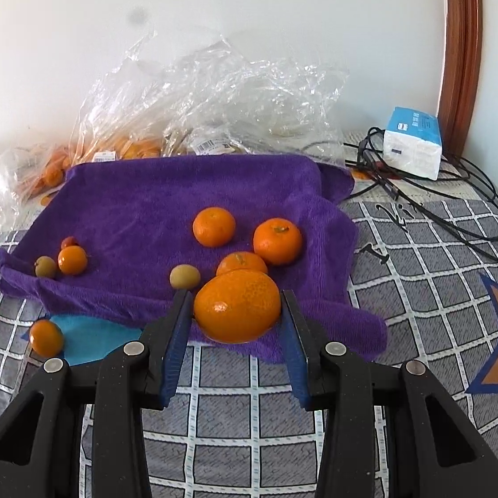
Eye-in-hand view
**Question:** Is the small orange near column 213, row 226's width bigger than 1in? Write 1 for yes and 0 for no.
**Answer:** 1

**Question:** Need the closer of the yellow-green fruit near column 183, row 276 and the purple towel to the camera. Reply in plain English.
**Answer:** That would be the yellow-green fruit.

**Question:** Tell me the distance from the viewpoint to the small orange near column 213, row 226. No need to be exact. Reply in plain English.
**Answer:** Looks like 10in.

